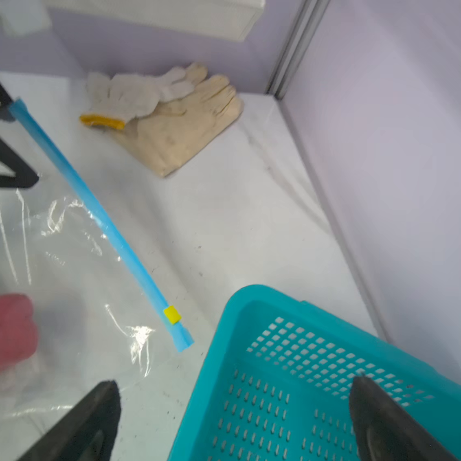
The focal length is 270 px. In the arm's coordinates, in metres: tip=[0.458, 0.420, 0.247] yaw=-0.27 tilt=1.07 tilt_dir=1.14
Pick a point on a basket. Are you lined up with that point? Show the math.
Basket: at (265, 433)
Where the gripper would land if it went straight down: (165, 415)
Gap right in the image ≈ 0.102 m
Gap up in the image ≈ -0.015 m
Image right, in the arm's axes = (cos(yaw), sin(yaw)) = (cos(-0.27), sin(-0.27)) = (0.964, -0.267)
Image up, in the arm's axes = (-sin(yaw), cos(yaw)) = (0.267, 0.964)
Move = gap right × image right + gap up × image up = 0.102 × (0.964, -0.267) + (-0.015) × (0.267, 0.964) = (0.094, -0.042) m
Target = tip + move = (0.458, 0.420) + (0.094, -0.042) = (0.552, 0.378) m
Length of the move = √(0.094² + (-0.042)²) = 0.103 m
Lined up (within 0.02 m)? 0.103 ≥ 0.02, so no
